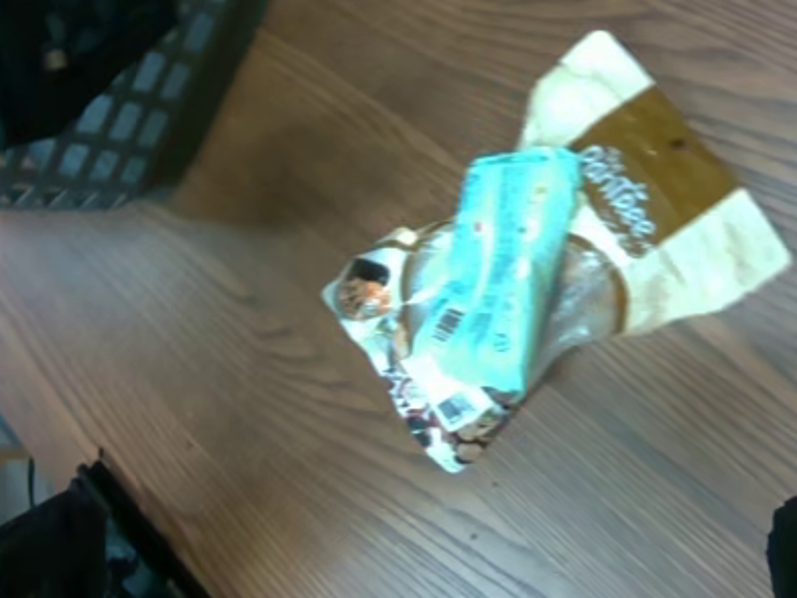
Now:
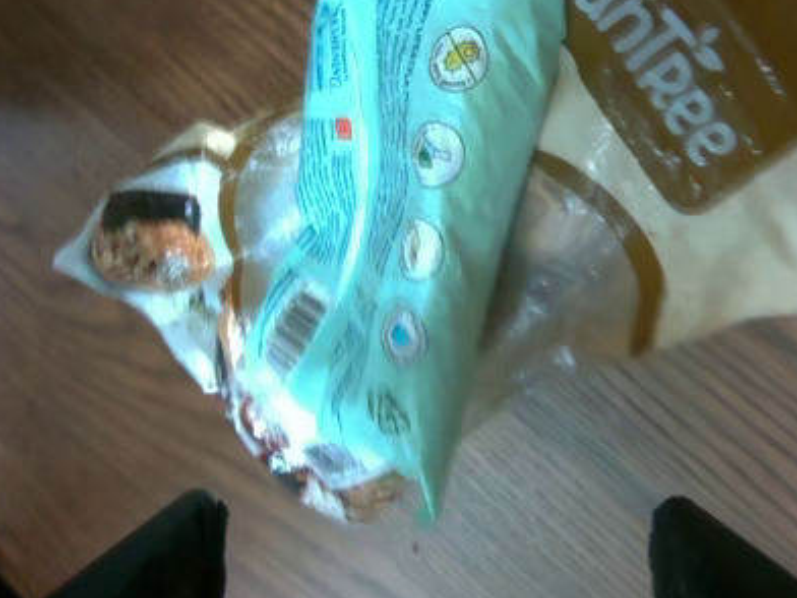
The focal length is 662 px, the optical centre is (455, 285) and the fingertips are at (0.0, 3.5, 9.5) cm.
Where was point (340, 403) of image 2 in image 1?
[477, 345]
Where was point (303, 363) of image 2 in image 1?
[454, 337]
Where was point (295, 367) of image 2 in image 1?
[449, 339]
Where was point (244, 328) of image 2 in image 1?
[411, 335]
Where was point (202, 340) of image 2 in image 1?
[382, 346]
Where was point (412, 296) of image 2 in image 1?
[516, 289]
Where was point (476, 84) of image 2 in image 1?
[546, 203]
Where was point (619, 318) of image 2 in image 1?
[607, 309]
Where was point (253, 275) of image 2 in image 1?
[417, 308]
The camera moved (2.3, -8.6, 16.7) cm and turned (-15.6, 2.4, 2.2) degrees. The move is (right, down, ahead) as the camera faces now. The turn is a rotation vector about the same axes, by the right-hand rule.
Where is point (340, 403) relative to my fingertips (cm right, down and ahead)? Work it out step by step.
Same point in image 1: (477, 345)
Lens distortion: small
Corrected for the turn = (477, 345) rotated by (15.6, -2.4, -2.2) degrees = (448, 163)
Parallax in y = 163 - 403 = -240 px
Pixels from centre = 163 - 285 = -122 px
Depth = (focal length × move down - pixels from centre × move ahead) / parallax = (662 × (-8.6) - (-122) × 16.7) / (-240) = (-5693.2 - (-2037.4)) / (-240) = -3655.8 / (-240) = 15.2 cm
Right of the camera = (x - centre x) × depth / focal length = (340 - 455) × 15.2 / 662 = -2.6 cm
Down from the camera = (y - centre y) × depth / focal length = (403 - 285) × 15.2 / 662 = 2.7 cm
Offset = (right, down, depth) - fingertips = (-2.6, 2.7, 15.2) - (0.0, 3.5, 9.5) = (-2.6, -0.8, 5.7) cm
Would closing now pinch that exact spot? no
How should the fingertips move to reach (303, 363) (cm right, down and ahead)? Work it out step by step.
Same point in image 1: (454, 337)
Lens distortion: small
Corrected for the turn = (454, 337) rotated by (15.6, -2.4, -2.2) degrees = (424, 156)
Parallax in y = 156 - 363 = -207 px
Pixels from centre = 156 - 285 = -129 px
Depth = (focal length × move down - pixels from centre × move ahead) / parallax = (662 × (-8.6) - (-129) × 16.7) / (-207) = (-5693.2 - (-2154.3)) / (-207) = -3538.9 / (-207) = 17.1 cm
Right of the camera = (x - centre x) × depth / focal length = (303 - 455) × 17.1 / 662 = -3.9 cm
Down from the camera = (y - centre y) × depth / focal length = (363 - 285) × 17.1 / 662 = 2.0 cm
Offset = (right, down, depth) - fingertips = (-3.9, 2.0, 17.1) - (0.0, 3.5, 9.5) = (-3.9, -1.5, 7.6) cm
Would closing now pinch that exact spot? no
